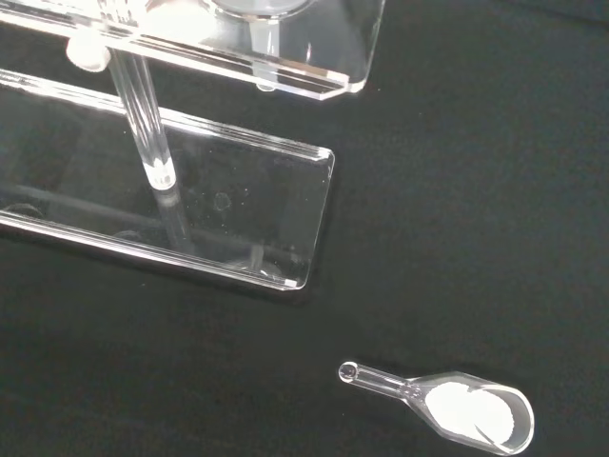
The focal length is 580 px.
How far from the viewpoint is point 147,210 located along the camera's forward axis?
35.2 cm

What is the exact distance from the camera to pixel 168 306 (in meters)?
0.33

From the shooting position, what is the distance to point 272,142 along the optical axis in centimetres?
37.9

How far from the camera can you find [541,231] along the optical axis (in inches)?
14.70

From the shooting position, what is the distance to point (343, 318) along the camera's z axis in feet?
1.11

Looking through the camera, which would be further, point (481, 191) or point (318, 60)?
point (481, 191)

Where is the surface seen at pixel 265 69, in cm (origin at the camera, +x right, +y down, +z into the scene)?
(-1.3, -5.0, 18.1)

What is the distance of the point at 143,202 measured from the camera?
35.4 cm

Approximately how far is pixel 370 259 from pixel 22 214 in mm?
208

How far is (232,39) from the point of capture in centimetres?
18.2

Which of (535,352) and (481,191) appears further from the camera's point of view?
(481,191)

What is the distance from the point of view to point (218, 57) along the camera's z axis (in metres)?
0.18

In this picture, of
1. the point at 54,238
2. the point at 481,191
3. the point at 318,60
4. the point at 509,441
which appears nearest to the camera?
the point at 318,60

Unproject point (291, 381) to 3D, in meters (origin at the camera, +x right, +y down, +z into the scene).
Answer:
(-0.009, 0.084, 0.323)

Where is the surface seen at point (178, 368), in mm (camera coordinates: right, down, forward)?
(-70, 76, 320)

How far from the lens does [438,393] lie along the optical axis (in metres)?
0.32

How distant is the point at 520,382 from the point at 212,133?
0.787ft

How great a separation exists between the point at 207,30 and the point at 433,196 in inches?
8.96

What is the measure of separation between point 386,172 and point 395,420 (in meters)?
0.15

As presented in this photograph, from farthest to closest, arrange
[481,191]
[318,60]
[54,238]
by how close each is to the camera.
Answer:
[481,191] → [54,238] → [318,60]

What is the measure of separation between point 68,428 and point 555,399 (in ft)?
0.87

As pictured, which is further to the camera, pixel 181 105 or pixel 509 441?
pixel 181 105

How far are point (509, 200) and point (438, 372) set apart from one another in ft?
0.41
